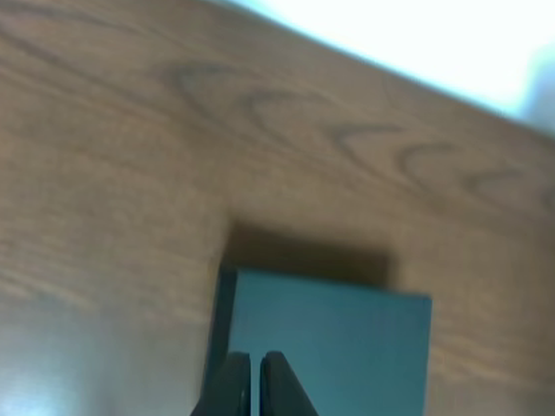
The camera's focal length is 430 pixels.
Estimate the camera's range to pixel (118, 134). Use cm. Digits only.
43.4

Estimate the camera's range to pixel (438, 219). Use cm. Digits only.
55.5

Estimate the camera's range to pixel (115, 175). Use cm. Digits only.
42.7

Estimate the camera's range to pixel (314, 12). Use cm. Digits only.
51.2

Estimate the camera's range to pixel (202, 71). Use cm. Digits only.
47.5

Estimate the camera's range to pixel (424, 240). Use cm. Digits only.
54.3

